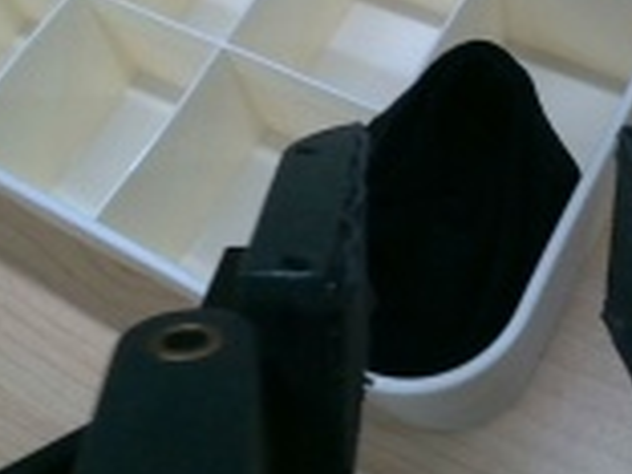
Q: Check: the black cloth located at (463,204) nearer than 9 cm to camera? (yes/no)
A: No
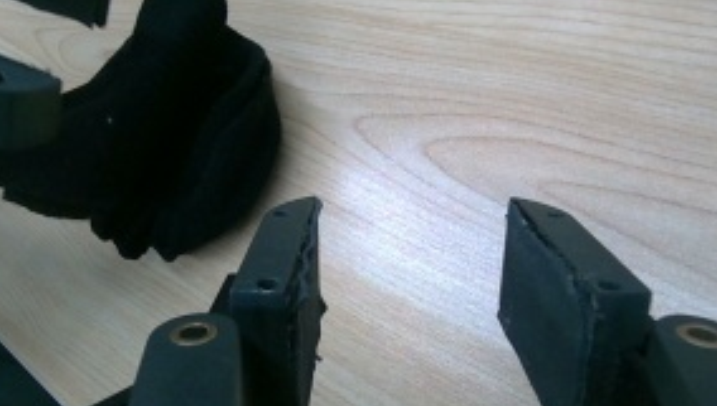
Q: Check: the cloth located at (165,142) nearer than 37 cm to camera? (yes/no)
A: Yes
